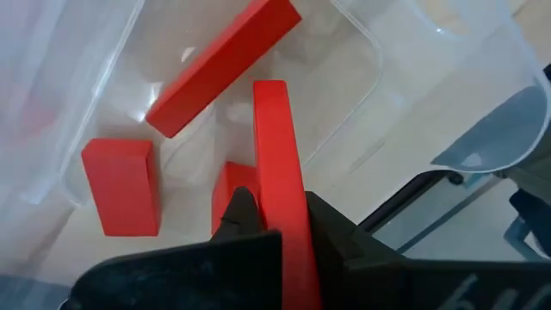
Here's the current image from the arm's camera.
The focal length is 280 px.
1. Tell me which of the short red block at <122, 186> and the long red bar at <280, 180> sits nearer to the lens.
the long red bar
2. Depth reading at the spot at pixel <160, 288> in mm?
roughly 42 millimeters
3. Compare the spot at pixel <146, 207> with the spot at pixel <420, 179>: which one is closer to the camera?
the spot at pixel <146, 207>
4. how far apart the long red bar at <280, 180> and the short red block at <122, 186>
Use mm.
roughly 101 millimeters
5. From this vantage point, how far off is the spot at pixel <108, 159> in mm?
roughly 140 millimeters
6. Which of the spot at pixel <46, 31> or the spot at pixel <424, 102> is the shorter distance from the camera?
the spot at pixel <46, 31>
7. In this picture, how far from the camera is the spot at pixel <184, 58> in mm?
roughly 138 millimeters
